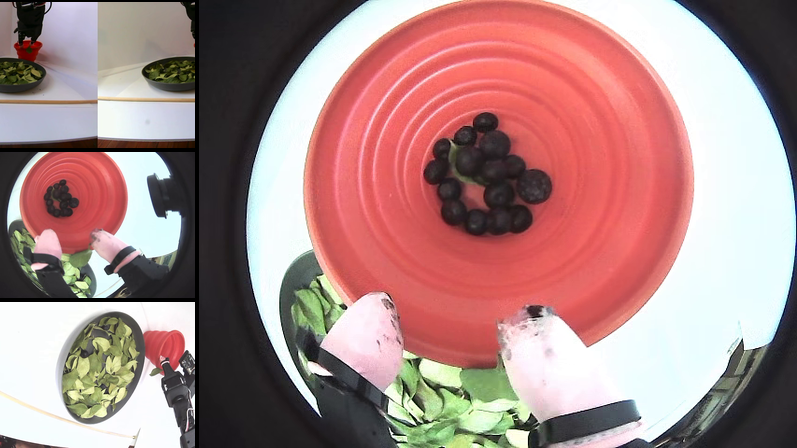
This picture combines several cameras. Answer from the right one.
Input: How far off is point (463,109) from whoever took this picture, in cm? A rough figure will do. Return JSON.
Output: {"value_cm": 19}
